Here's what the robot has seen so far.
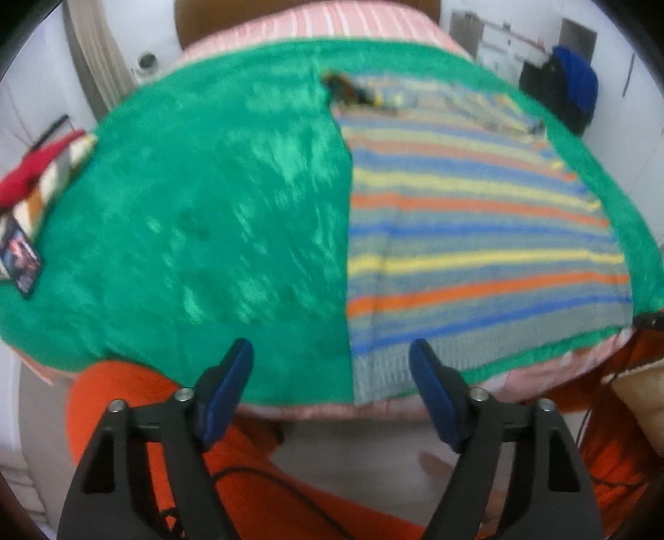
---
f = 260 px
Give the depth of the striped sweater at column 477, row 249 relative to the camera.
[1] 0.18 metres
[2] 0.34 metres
1
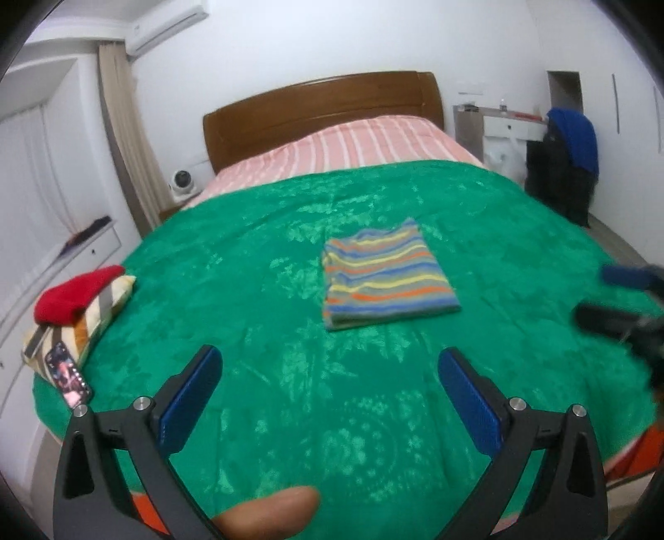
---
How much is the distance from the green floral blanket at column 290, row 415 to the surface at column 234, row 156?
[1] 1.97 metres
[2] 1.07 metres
1
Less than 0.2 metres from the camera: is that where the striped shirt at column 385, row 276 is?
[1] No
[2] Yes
1
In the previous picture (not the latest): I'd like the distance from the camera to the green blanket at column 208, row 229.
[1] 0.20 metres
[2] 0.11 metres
1
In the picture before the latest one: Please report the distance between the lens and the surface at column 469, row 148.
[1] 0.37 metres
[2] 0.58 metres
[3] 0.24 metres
3
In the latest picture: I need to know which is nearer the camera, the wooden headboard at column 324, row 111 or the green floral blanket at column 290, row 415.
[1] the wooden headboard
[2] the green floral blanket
2
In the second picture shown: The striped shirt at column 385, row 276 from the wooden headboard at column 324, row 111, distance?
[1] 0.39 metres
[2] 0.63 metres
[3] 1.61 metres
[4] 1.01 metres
3
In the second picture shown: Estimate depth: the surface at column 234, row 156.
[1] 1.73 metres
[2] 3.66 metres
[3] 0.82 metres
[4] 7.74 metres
1
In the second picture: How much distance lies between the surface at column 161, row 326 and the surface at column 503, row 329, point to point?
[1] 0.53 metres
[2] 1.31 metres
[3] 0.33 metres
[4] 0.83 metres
1
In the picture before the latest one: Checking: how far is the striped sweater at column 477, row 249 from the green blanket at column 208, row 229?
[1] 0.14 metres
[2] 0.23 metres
2
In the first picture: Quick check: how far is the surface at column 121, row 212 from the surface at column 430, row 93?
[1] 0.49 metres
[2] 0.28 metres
1
